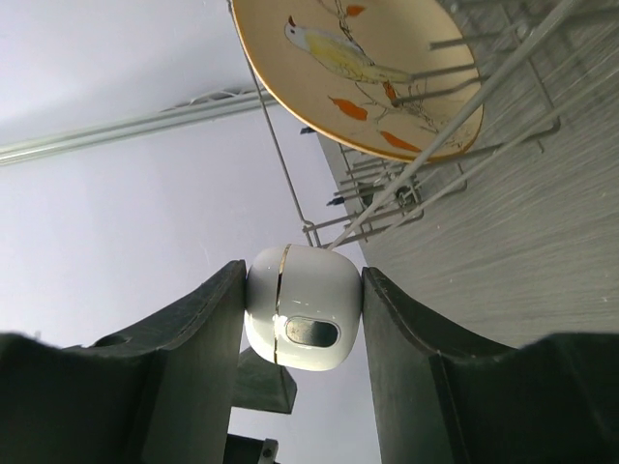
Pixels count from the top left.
Compare the point at [434, 314] with the point at [392, 74]: which one is closer to the camera?
the point at [434, 314]
what depth is the point at [151, 423] at
Report lengths in cm.
6.2 centimeters
Tell me the distance from the viewpoint to the point at [271, 308]. Report lengths in cm.
13.6 centimeters
I need to know: is the point at [363, 49] nearer the camera than the point at [103, 237] is?
yes
